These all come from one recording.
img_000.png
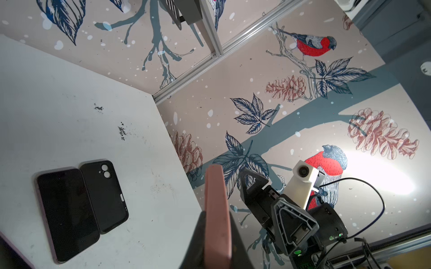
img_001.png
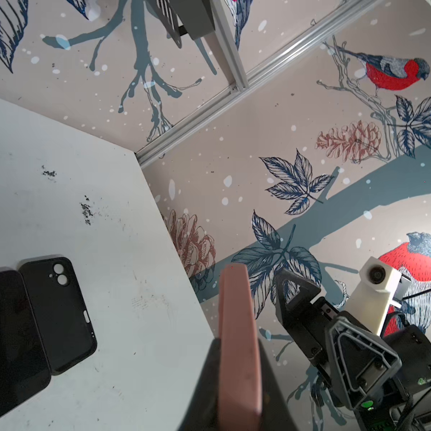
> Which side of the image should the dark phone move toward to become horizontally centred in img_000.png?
right
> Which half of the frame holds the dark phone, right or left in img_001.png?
left
